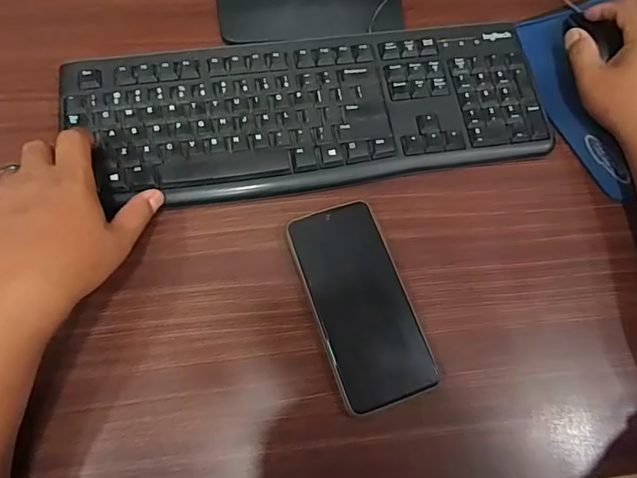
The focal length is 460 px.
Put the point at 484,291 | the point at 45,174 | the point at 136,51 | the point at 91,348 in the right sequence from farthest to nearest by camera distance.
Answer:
the point at 136,51 > the point at 484,291 > the point at 91,348 > the point at 45,174

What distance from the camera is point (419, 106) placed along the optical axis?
0.423 m

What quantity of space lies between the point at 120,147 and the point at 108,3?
179 mm

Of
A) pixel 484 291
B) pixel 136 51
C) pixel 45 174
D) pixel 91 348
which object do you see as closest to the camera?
pixel 45 174

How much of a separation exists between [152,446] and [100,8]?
0.415 m

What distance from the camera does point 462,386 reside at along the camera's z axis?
1.202 ft

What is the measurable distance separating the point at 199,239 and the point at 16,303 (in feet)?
0.485

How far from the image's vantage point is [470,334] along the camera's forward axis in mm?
377

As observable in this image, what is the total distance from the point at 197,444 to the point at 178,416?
25 millimetres

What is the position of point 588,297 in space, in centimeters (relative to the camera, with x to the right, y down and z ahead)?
(23.5, 5.1, 40.2)

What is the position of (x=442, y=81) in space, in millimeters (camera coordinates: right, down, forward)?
(118, -149, 434)

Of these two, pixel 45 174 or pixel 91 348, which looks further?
pixel 91 348

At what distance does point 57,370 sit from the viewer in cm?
34.2

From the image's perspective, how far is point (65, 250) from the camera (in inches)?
11.36

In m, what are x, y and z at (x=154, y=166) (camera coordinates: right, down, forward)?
(-0.139, -0.062, 0.385)

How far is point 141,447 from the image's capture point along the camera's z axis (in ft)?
1.085

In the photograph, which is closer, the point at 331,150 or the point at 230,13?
the point at 331,150

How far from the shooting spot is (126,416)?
336 millimetres

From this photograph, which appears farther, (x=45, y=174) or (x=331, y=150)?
(x=331, y=150)

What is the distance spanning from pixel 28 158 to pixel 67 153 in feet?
0.093

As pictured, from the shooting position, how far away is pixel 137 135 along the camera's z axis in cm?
39.1

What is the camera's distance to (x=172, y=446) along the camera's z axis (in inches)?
13.14

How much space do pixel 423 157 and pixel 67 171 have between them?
0.942 feet
